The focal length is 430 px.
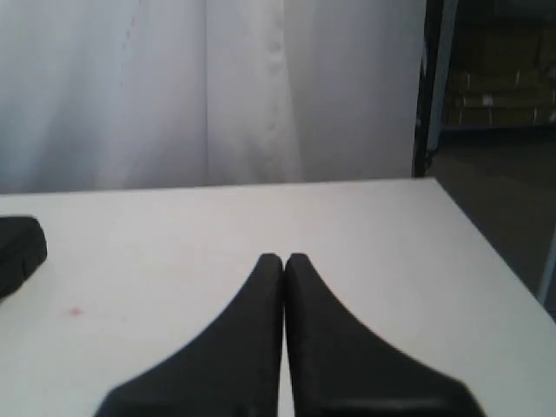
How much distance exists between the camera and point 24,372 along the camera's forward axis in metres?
0.38

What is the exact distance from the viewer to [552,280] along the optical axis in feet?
4.33

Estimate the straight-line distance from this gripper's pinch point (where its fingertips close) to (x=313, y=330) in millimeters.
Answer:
45

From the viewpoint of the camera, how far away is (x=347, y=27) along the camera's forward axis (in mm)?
808

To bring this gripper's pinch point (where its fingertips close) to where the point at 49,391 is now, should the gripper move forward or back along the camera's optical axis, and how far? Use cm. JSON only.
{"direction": "forward", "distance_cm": 24.0}

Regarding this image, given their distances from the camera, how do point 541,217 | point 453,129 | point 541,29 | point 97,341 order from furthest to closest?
point 453,129 → point 541,29 → point 541,217 → point 97,341

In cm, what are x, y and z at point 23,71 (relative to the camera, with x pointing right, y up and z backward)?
(-44.9, 21.2, -76.8)

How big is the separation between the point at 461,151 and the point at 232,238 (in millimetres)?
2962

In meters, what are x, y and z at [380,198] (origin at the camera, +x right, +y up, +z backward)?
(0.162, -0.011, -0.671)

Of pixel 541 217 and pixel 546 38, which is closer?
pixel 541 217

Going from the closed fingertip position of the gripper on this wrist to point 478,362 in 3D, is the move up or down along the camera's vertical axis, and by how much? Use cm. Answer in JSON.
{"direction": "down", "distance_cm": 11.5}

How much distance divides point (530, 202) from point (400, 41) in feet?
6.41

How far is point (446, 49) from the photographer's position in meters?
3.05

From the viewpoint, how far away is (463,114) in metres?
3.24

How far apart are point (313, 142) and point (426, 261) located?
0.41 m

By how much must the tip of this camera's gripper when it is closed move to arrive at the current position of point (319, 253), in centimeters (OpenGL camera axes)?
(5.2, -4.4, -41.4)

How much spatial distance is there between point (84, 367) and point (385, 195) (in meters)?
0.48

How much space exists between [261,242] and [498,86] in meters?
3.10

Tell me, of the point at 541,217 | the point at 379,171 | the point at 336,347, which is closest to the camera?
the point at 336,347

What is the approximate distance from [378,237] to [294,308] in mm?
493

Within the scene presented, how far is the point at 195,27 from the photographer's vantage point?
757mm

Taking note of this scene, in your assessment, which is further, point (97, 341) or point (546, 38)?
point (546, 38)

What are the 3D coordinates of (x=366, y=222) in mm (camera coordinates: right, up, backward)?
(126, -44, -601)

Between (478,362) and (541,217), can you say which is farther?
(541,217)

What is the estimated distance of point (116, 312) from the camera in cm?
44.7

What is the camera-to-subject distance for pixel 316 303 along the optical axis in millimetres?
88

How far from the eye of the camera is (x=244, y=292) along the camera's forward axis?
0.09 meters
